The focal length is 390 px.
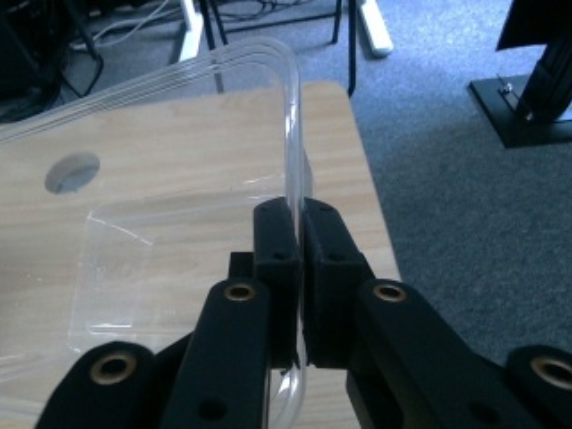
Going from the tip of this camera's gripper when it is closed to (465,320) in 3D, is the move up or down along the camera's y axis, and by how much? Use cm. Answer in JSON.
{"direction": "down", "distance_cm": 21.8}

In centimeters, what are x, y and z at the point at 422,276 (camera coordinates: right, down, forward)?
(31.0, 14.1, 91.7)

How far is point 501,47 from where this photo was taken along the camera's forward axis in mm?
1109

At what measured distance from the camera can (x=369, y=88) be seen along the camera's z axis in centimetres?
133.7

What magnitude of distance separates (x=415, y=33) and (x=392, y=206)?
0.851m

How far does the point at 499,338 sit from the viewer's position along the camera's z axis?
824mm

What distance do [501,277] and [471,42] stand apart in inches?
37.74

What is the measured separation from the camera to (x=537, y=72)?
113.5cm

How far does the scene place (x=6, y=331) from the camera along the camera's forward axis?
0.237 meters

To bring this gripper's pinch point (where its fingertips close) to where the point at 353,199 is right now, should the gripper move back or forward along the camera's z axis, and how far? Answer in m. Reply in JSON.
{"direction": "forward", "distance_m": 0.173}

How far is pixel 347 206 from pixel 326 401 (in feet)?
0.432

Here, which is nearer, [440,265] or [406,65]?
[440,265]

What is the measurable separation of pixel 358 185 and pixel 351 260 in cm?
22.3

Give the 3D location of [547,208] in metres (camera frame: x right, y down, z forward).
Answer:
(0.635, -0.015, 0.999)

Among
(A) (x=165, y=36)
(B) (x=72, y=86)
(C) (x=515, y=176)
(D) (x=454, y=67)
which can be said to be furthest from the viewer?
(A) (x=165, y=36)

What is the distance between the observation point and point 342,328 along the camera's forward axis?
0.079 metres

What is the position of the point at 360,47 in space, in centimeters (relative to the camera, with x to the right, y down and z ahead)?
(27.8, -63.5, 149.8)

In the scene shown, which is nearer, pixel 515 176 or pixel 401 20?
pixel 515 176

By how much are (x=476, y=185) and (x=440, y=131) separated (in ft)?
0.710

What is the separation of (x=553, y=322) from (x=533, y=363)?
3.118 ft

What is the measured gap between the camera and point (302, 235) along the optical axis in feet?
0.315

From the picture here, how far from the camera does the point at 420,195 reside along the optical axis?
3.447 feet

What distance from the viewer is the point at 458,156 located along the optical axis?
1.121 meters

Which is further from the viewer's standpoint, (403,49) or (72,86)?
(72,86)

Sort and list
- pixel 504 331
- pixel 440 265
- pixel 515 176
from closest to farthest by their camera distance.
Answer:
1. pixel 504 331
2. pixel 440 265
3. pixel 515 176

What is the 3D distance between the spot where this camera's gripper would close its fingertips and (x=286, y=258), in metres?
0.034

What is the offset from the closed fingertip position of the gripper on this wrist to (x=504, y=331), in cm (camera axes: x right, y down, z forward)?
(44.6, 23.3, 71.9)
